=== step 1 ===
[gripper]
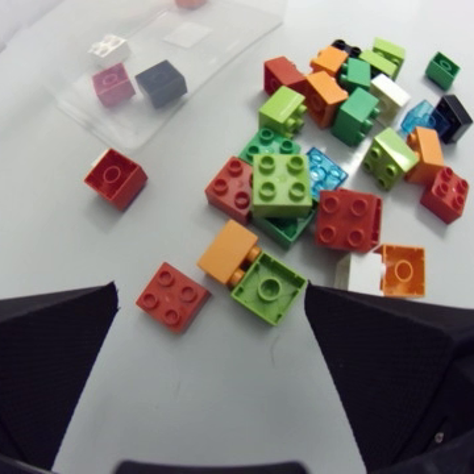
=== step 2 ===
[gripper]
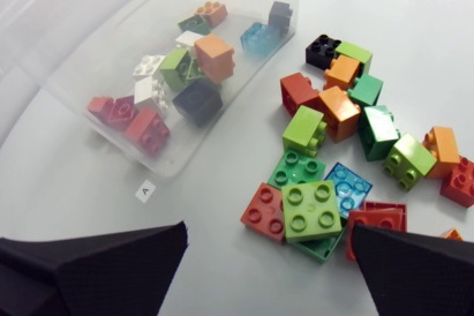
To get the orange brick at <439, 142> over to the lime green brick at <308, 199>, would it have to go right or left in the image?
left

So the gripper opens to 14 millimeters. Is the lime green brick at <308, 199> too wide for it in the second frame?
yes

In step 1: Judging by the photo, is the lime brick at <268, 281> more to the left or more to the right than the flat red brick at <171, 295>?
right

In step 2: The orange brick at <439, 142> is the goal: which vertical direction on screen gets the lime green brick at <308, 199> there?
up

